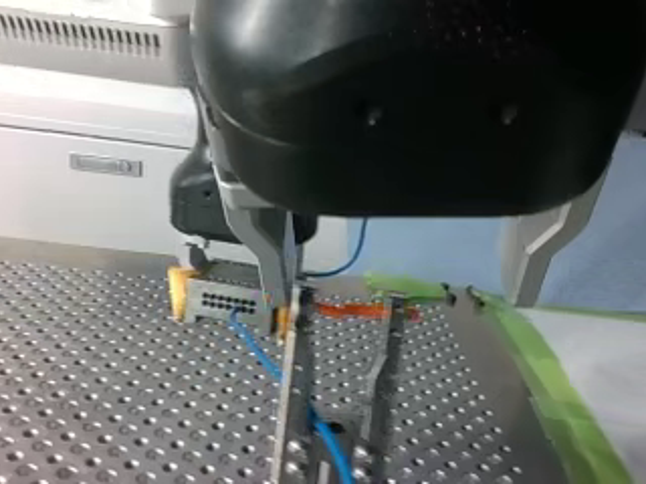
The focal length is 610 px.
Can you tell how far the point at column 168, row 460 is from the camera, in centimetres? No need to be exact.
Measured from the camera, the point at column 168, row 460 is 34 centimetres away.

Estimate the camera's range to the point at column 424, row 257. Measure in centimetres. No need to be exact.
The point at column 424, row 257 lies at roughly 71 centimetres from the camera.

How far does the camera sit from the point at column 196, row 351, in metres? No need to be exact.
Measured from the camera, the point at column 196, row 351 is 0.46 metres away.

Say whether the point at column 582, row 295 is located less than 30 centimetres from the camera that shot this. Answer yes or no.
no

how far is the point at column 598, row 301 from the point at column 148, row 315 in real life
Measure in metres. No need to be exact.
In the real scene, the point at column 148, row 315 and the point at column 598, row 301 are separated by 0.49 metres, point to point.

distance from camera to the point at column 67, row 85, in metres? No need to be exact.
The z-distance from the camera to the point at column 67, row 85 is 1.08 metres.

